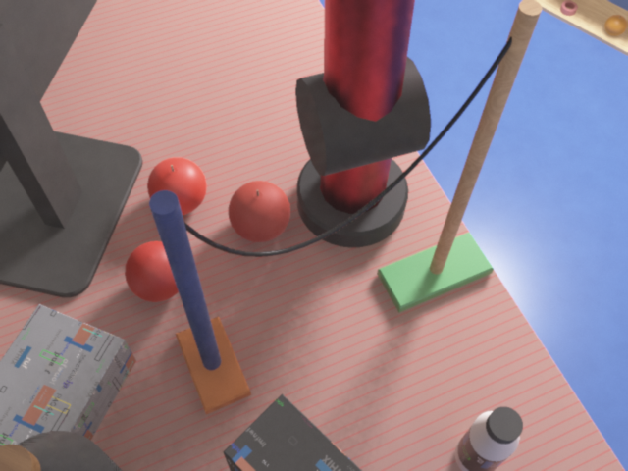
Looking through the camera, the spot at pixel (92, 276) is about 81 centimeters away.
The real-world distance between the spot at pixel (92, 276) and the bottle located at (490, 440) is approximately 47 centimeters.
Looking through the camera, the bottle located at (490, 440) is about 62 centimeters away.
